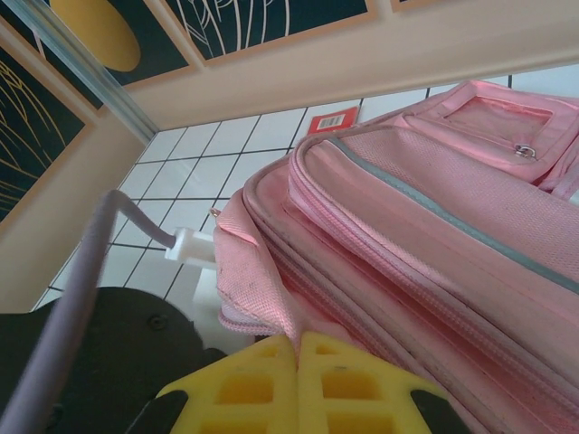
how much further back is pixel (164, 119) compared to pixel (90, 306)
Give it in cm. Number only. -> 71.1
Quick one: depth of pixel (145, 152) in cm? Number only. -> 79.6
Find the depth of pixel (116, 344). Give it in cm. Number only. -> 10.9
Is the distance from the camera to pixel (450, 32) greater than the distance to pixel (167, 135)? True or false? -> false
